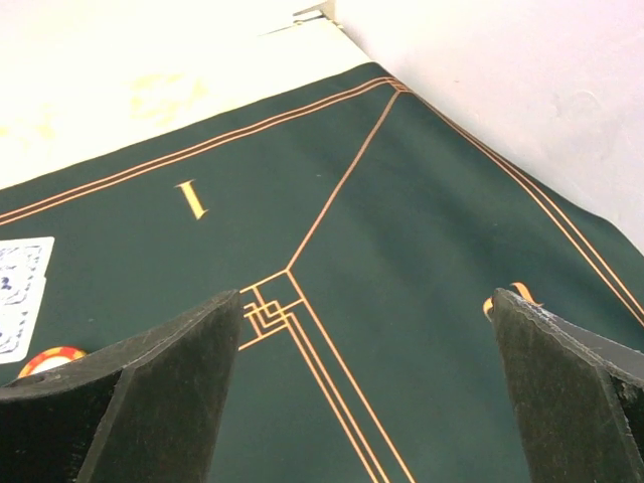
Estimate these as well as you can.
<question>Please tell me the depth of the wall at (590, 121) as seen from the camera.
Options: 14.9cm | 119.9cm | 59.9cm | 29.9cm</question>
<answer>29.9cm</answer>
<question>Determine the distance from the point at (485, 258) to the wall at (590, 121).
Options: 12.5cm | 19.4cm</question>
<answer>12.5cm</answer>
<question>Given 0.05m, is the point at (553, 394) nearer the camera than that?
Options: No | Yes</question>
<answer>No</answer>
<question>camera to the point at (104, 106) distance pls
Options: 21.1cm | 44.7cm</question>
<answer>44.7cm</answer>
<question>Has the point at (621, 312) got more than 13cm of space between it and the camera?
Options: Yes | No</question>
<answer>Yes</answer>
